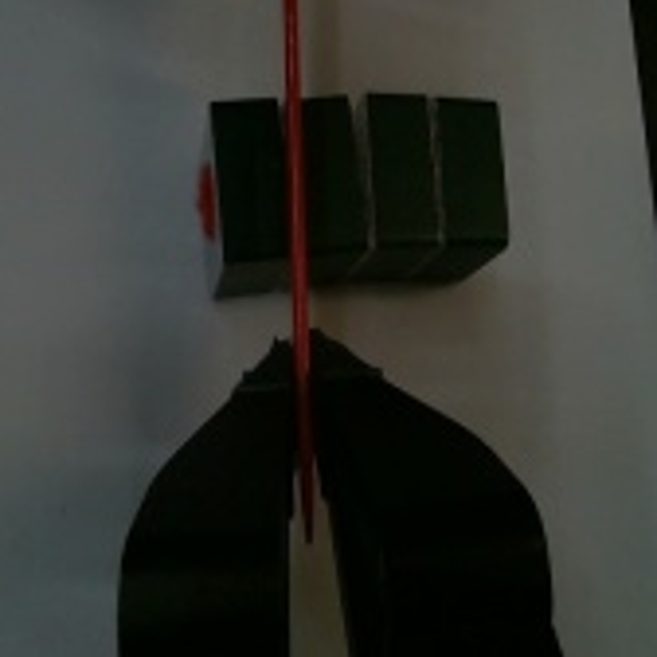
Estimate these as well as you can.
### distance from camera to the sushi roll near (353,189)?
15.8 centimetres

### What's the range from the camera to the spot at (181,428)?
17.0 centimetres

### depth of the spot at (41,486)
16.1 centimetres

### Give me the range from the camera to the spot at (318,91).
19.1 centimetres

### Depth reading at the spot at (287,353)?
12.7 centimetres

### Where along the depth axis is the spot at (506,393), counting from the camera?
19.5 centimetres

### Order the spot at (400,244) and the spot at (608,510) by distance to the camera: which is closest?
the spot at (400,244)

### How far apart are the spot at (181,428) and the sushi roll near (353,189) in real space, point to point?
7.0 centimetres

